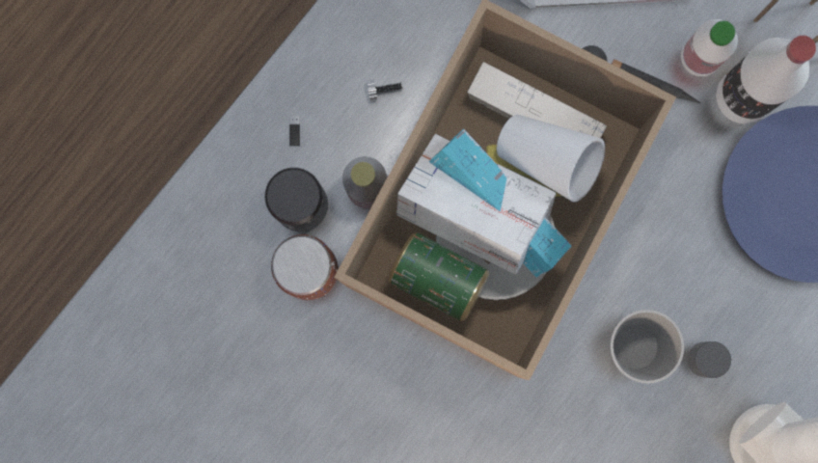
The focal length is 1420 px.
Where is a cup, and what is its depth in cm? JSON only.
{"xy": [647, 346], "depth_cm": 188.7}
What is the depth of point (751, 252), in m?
1.88
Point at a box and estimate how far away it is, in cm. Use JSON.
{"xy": [527, 102], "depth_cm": 182.2}
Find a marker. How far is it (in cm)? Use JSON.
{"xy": [655, 81], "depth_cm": 190.8}
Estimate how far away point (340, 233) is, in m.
1.91
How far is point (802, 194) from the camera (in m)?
1.90
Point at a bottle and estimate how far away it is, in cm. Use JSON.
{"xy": [765, 78], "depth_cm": 170.8}
